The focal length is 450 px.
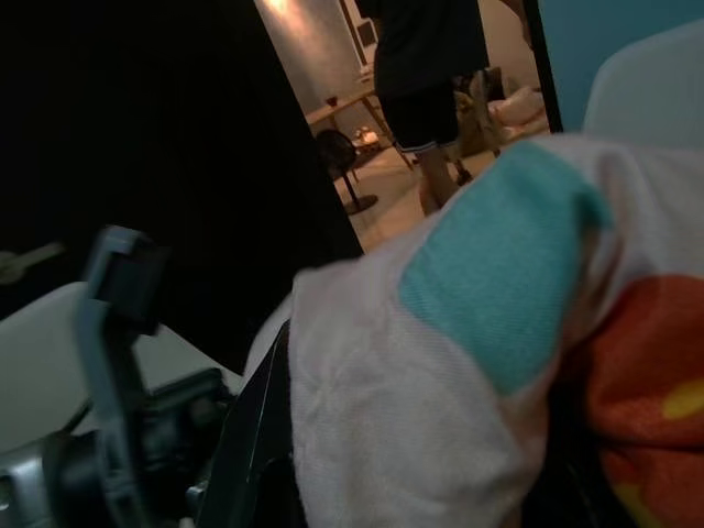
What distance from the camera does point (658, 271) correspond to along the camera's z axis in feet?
0.213

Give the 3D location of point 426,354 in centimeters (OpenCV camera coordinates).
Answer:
(1.0, 1.3, 6.0)

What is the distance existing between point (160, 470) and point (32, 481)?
4.8 centimetres

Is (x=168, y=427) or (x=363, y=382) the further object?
(x=168, y=427)

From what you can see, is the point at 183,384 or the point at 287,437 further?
the point at 183,384

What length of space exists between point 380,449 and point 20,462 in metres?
0.162

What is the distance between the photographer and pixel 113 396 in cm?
16.1

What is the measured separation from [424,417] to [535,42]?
3.190 feet

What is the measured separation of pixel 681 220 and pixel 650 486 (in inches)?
1.52

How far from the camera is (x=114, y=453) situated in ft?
0.474

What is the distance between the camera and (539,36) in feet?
2.787

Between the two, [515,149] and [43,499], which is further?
[43,499]

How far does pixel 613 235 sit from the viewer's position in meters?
0.064

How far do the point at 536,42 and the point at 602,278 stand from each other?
94.9cm

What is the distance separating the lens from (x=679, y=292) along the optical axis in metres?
0.062

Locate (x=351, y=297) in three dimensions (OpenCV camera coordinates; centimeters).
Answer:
(0.0, 0.7, 7.2)

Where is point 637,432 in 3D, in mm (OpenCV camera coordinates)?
(39, 24, 60)

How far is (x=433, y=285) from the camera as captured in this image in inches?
2.53

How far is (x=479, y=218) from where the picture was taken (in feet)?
0.218

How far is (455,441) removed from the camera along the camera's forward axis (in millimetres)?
57

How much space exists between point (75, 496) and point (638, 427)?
6.54 inches
